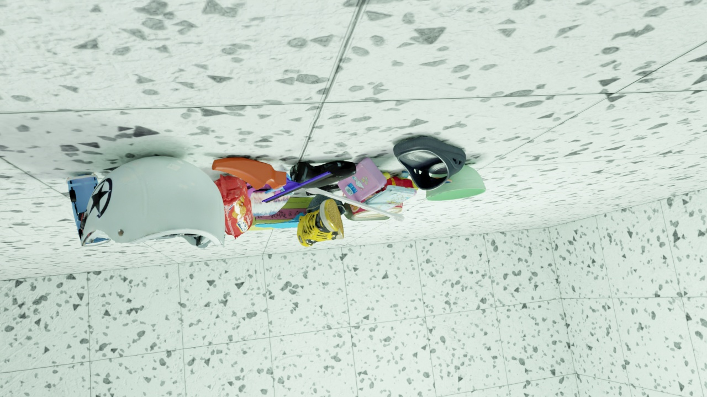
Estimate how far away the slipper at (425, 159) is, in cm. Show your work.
Opposite edges: (406, 137), (440, 186)
True size across the line of sight ≈ 12.6 cm
Size in pixels = √((440 - 406)² + (186 - 137)²) = 60 px
Focal length ≈ 510 px
Distance from the camera = focal length × true size / size in pixels = 510 × 12.6 / 60 = 107.1 cm
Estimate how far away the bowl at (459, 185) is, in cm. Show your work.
Opposite edges: (428, 200), (474, 168)
True size across the line of sight ≈ 13.8 cm
Size in pixels = √((474 - 428)² + (200 - 168)²) = 56 px
Distance from the camera = focal length × true size / size in pixels = 510 × 13.8 / 56 = 125.7 cm
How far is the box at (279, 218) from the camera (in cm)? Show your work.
Opposite edges: (250, 229), (312, 197)
True size across the line of sight ≈ 20.0 cm
Size in pixels = √((312 - 250)² + (229 - 197)²) = 70 px
Distance from the camera = focal length × true size / size in pixels = 510 × 20.0 / 70 = 145.7 cm
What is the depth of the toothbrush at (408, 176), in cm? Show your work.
Opposite edges: (399, 174), (450, 180)
True size across the line of sight ≈ 12.4 cm
Size in pixels = √((450 - 399)² + (180 - 174)²) = 51 px
Distance from the camera = focal length × true size / size in pixels = 510 × 12.4 / 51 = 124.0 cm
